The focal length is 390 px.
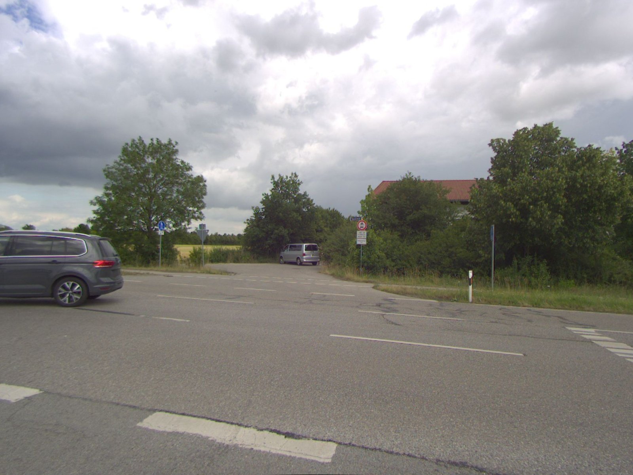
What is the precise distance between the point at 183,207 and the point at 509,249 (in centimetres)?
2163

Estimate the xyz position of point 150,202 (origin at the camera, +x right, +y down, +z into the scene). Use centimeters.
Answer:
(-1119, -226, 2641)

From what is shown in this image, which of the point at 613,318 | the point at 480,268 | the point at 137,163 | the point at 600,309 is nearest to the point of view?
the point at 613,318

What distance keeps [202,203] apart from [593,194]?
2305 cm

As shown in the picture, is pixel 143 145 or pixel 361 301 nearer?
pixel 361 301

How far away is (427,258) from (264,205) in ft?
68.7

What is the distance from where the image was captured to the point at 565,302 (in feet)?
40.0

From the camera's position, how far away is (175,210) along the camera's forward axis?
85.6ft

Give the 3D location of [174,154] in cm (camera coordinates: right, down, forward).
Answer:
(-1067, -592, 2933)

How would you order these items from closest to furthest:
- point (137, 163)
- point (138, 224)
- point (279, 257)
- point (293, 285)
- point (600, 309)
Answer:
1. point (600, 309)
2. point (293, 285)
3. point (138, 224)
4. point (137, 163)
5. point (279, 257)

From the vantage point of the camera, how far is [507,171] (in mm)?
20293

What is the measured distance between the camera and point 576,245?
22.1 m

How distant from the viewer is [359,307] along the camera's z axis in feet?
32.3

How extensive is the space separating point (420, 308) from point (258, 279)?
919cm

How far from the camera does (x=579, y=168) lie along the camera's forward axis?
1832cm

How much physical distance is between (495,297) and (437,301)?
2533 millimetres

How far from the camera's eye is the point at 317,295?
12159 millimetres

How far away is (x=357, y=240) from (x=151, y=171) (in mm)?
13998

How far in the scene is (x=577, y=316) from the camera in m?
9.77

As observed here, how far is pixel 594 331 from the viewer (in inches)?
305

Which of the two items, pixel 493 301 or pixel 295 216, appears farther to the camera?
pixel 295 216

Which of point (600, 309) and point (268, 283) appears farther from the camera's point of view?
point (268, 283)

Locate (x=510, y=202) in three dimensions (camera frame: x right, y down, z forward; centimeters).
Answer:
(940, -161, 1885)
